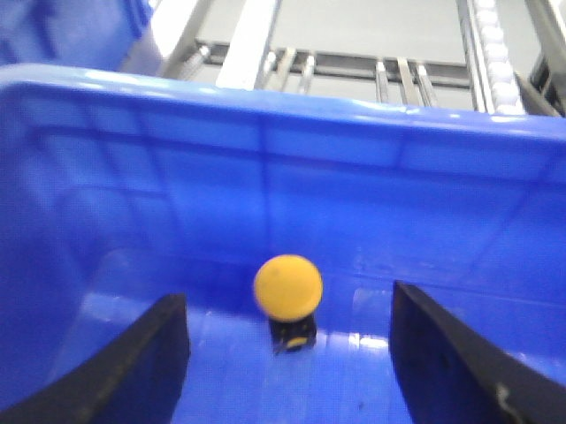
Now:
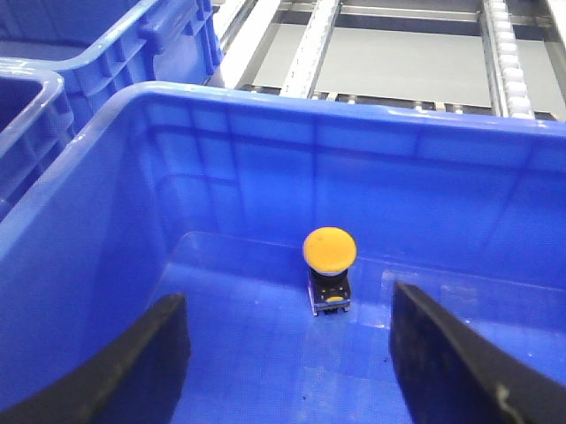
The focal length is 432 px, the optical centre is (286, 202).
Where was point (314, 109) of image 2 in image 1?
[259, 107]
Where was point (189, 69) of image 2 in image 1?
[109, 31]
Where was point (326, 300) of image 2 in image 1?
[287, 344]
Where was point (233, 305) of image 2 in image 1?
hidden
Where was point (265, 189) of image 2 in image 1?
[204, 203]
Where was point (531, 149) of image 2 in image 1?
[552, 158]
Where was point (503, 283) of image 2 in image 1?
[494, 298]
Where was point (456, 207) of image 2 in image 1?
[446, 222]
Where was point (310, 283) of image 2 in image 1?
[267, 318]
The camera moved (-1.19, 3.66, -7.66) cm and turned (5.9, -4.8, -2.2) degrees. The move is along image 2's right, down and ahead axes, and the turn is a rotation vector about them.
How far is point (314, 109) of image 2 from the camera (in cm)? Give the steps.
Same point in image 1: (259, 107)
Lens distortion: small
Without the rotation = (259, 107) rotated by (-5.9, 4.8, 2.2) degrees = (298, 153)
Disparity in y = 153 - 109 = 44 px
Pixels from centre = 153 - 202 = -49 px
Depth = (focal length * move down - pixels from centre * move ahead) / disparity = (432 * 3.66 - (-49) * (-7.66)) / 44 = (1581.12 - 375.34) / 44 = 1205.78 / 44 = 27.4 cm
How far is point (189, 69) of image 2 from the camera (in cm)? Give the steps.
Same point in image 1: (109, 31)
Lens distortion: small
Without the rotation = (109, 31) rotated by (-5.9, 4.8, 2.2) degrees = (161, 79)
Disparity in x = 161 - 189 = -28 px
Pixels from centre = 161 - 286 = -125 px
Depth = (focal length * move right - pixels from centre * move ahead) / disparity = (432 * (-1.19) - (-125) * (-7.66)) / (-28) = (-514.08 - 957.5) / (-28) = -1471.58 / (-28) = 52.6 cm
